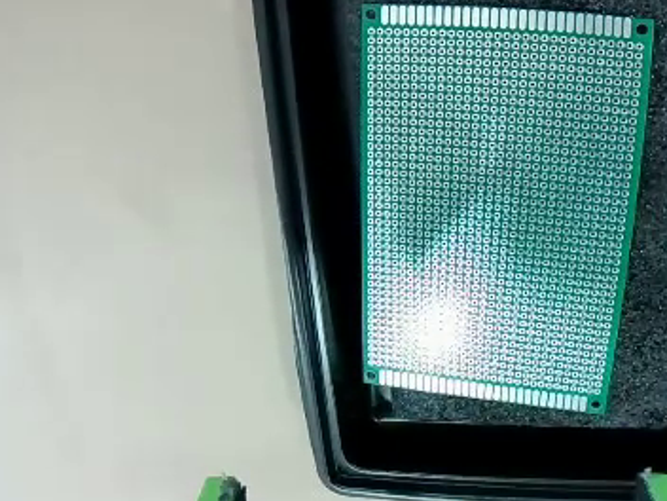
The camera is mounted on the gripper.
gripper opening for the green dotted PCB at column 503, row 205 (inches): 3
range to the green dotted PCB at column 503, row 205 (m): 0.20
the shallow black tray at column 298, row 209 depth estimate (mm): 193
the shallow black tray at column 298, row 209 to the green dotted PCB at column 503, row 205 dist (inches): 2
